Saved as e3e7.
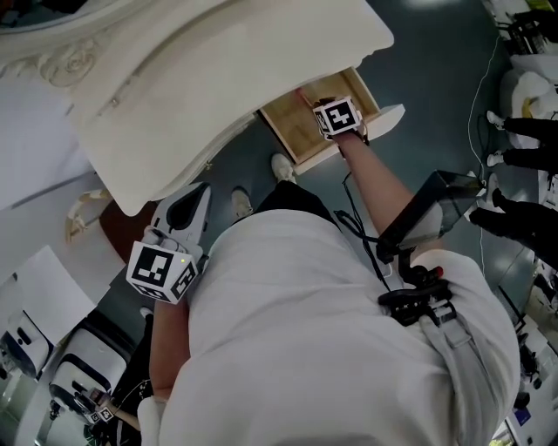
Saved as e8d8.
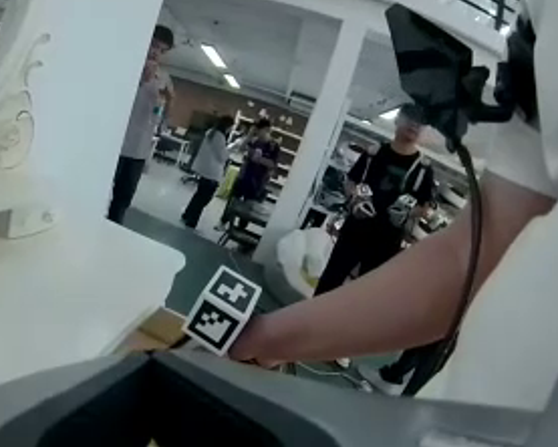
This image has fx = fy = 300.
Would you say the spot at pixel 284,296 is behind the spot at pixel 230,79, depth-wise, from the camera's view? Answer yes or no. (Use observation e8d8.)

no

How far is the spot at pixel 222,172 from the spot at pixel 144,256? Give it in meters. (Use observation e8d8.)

3.69 m

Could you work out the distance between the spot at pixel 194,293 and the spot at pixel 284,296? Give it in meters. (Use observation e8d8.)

0.81 m

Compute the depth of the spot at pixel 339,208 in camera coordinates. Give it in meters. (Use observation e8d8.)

3.45 m

